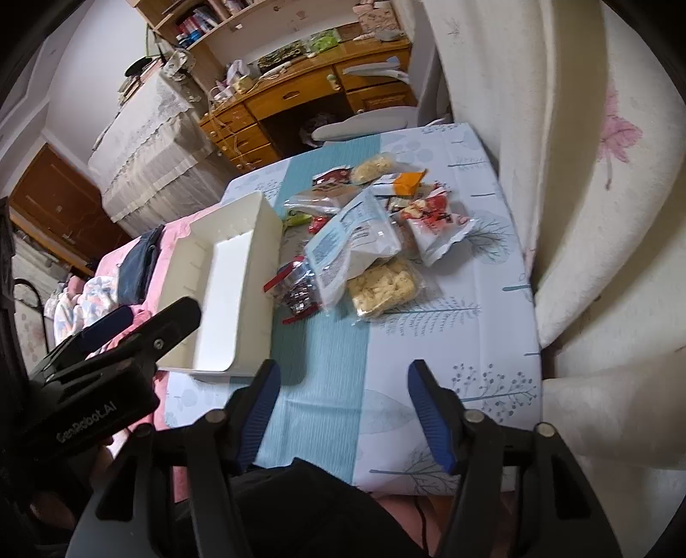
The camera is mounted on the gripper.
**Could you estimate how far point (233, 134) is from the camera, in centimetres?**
114.5 centimetres

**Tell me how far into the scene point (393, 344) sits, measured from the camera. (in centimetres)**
32.1 centimetres

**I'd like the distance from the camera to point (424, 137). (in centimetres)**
45.1 centimetres

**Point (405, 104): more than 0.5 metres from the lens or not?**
yes

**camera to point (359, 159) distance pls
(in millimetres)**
486 millimetres

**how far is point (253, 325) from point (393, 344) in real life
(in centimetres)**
18.9 centimetres

